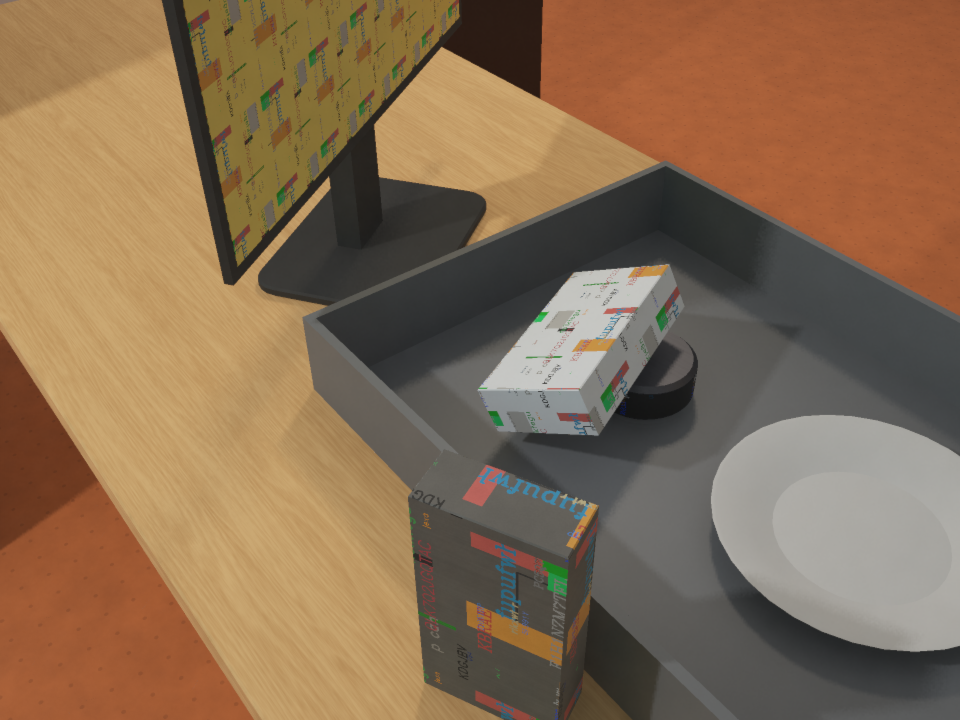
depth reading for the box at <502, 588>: 51.2 centimeters
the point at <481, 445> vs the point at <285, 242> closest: the point at <481, 445>
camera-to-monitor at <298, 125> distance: 76.8 centimeters
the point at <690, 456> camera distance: 75.5 centimeters
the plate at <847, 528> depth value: 69.4 centimeters
